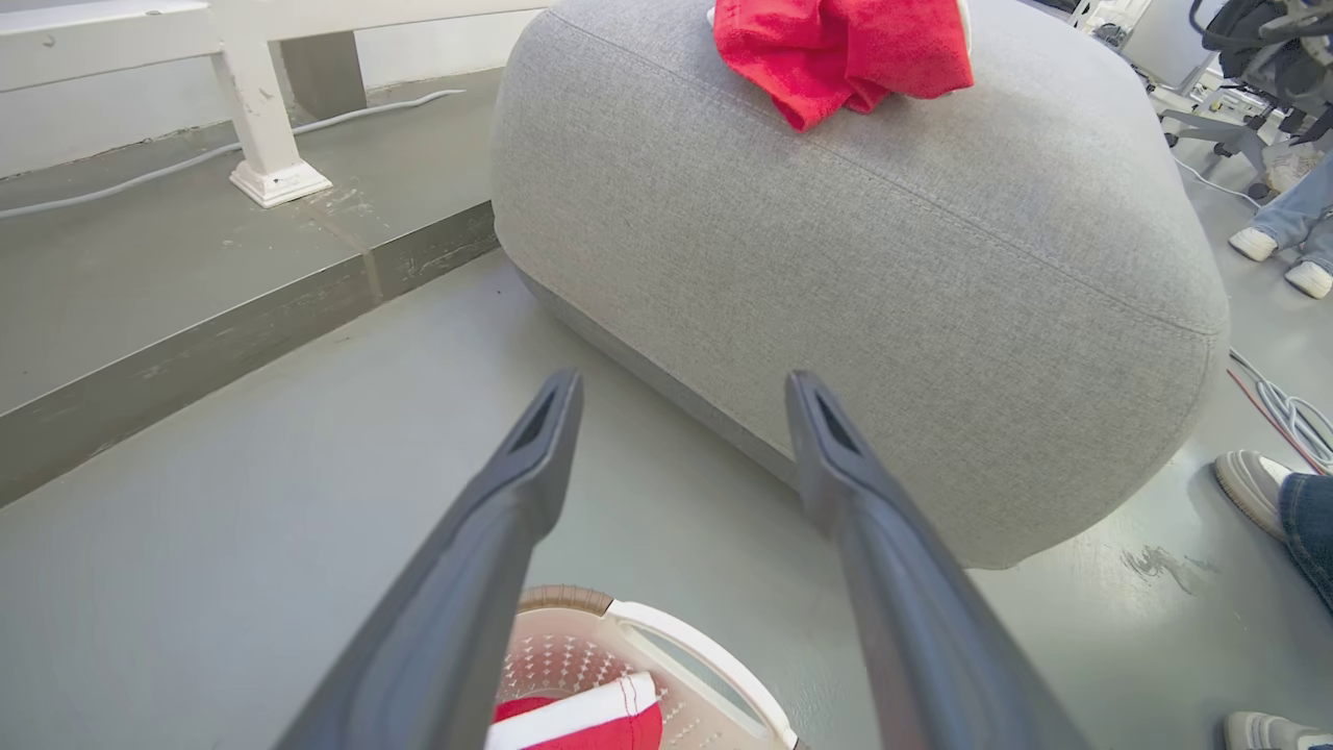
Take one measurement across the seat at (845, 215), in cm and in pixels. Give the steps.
Real size ≈ 50.4 cm
Edge pixels: (509, 61), (1211, 384)
Size in pixels = √((1211 − 509)² + (384 − 61)²) = 773 px
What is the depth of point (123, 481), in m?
0.38
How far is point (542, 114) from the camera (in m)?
0.38
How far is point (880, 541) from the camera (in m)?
0.07
